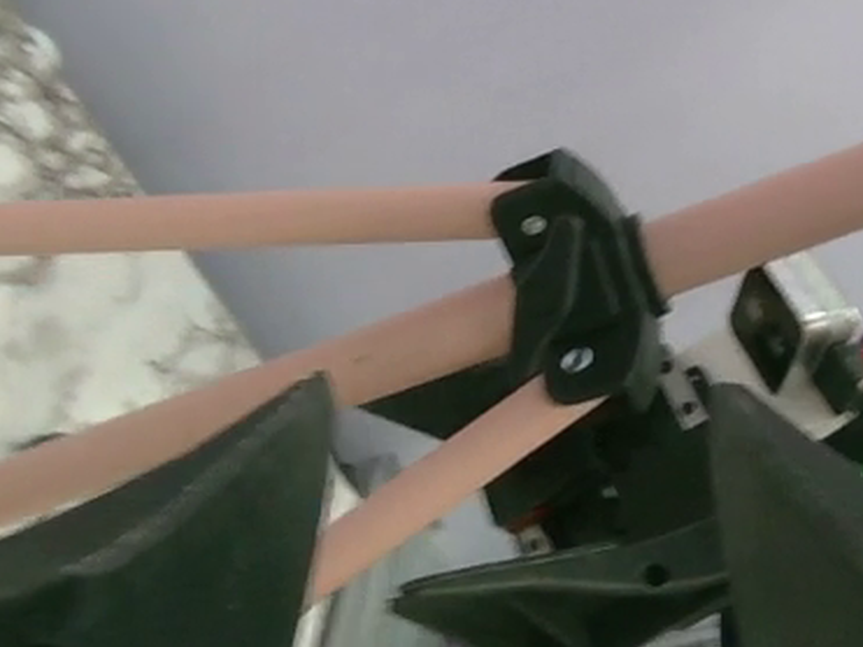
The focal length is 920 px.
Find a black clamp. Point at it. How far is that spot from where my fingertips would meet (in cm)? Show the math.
Where the fingertips would meet: pixel (520, 402), depth ≈ 14.9 cm
Black clamp: pixel (587, 310), depth ≈ 20.1 cm
Ahead = object depth - fingertip depth = 20.1 - 14.9 = 5.2 cm
Right of the fingertips ≈ 1.2 cm
Down from the fingertips ≈ -1.3 cm
Total distance = √(ahead² + right² + down²) = √(5.2² + 1.2² + (-1.3)²) = 5.5 cm
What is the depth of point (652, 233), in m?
0.211
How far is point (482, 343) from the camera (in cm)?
22.0
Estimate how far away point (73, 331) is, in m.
0.468
